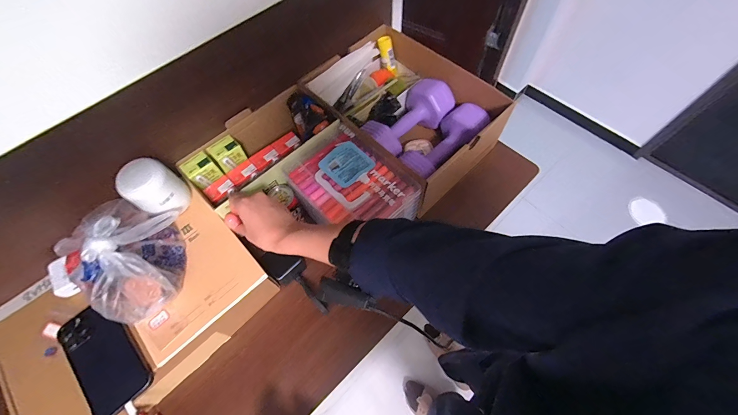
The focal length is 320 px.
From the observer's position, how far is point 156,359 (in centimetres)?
43.9

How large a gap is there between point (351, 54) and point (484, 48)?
1.598 m

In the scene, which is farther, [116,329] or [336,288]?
[116,329]

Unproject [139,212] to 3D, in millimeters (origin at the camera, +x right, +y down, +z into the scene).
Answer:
(-368, 8, 506)

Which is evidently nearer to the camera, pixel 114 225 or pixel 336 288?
pixel 336 288

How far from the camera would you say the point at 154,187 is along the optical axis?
494 mm

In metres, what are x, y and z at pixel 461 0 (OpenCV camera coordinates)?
(0.518, -1.159, 1.764)

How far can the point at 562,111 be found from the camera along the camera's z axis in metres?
2.020

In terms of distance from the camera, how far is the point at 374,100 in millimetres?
706

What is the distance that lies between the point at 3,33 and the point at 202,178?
359 millimetres

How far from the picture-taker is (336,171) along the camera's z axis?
53.3cm

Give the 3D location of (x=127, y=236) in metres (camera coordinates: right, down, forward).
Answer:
(-0.343, 0.041, 0.448)

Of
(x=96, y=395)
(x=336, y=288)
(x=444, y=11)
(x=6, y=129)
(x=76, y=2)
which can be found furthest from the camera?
(x=444, y=11)

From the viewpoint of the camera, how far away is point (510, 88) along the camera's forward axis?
6.899ft

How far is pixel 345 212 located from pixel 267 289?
8.15 inches

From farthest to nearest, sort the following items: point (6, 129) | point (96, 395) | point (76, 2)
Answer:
point (76, 2) > point (6, 129) > point (96, 395)

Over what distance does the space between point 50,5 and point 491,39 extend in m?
1.932

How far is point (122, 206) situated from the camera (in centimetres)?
48.9

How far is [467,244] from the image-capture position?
0.946 ft

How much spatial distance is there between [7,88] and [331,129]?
51.2cm

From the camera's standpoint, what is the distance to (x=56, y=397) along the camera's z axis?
0.473m

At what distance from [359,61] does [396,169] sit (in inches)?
12.26

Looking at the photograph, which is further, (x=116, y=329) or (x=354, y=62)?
(x=354, y=62)
